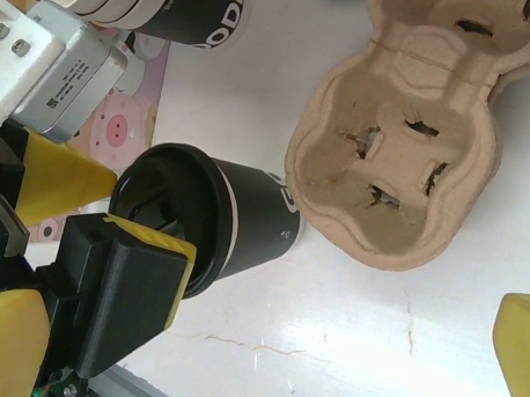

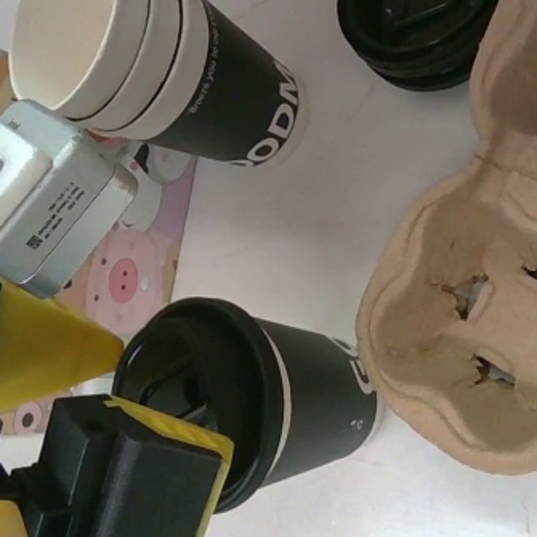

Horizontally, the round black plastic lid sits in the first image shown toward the left.
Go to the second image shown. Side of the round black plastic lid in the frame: left.
